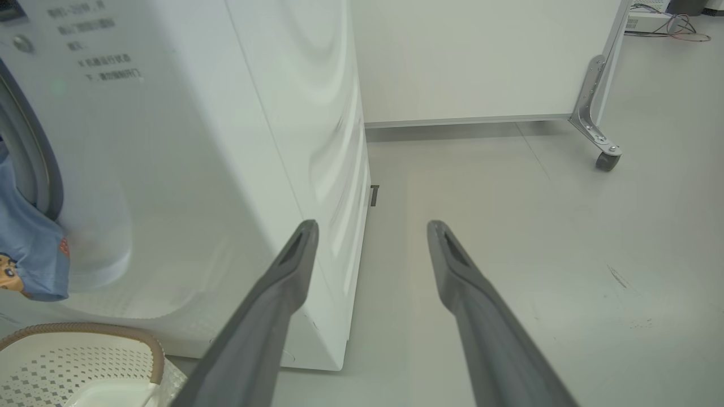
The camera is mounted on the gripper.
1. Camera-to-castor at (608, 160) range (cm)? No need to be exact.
64 centimetres.
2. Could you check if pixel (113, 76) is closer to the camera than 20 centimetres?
Yes.
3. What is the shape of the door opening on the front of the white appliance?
Round, only partly in view.
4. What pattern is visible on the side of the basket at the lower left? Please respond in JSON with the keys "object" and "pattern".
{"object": "basket", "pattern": "rows of small holes"}
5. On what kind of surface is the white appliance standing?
The appliance is standing on a smooth, light grey floor.
